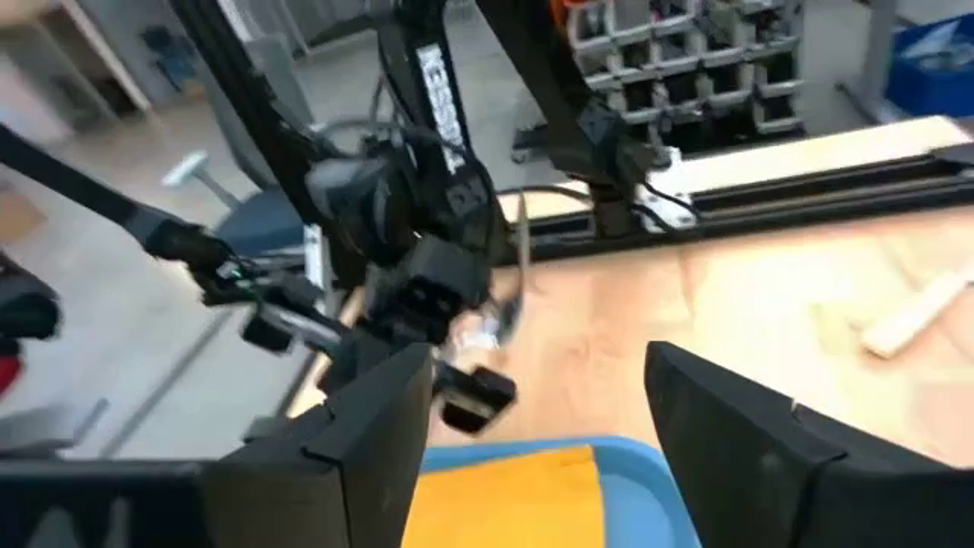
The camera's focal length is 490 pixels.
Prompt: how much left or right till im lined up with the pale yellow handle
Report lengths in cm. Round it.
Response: Right: 31 centimetres.

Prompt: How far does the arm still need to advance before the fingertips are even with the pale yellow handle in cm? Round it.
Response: 25 centimetres.

